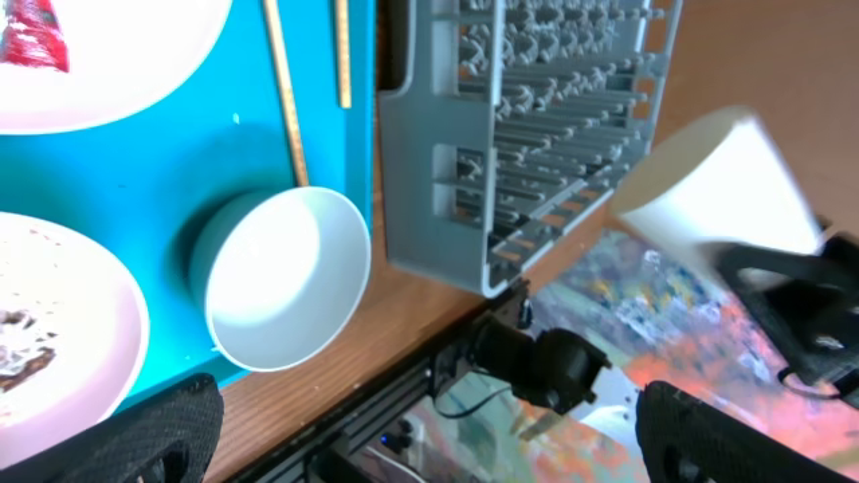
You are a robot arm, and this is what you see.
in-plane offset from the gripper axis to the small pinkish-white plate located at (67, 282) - 17 centimetres left, then 3 centimetres down
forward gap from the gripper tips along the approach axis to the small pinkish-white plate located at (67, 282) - 10 centimetres
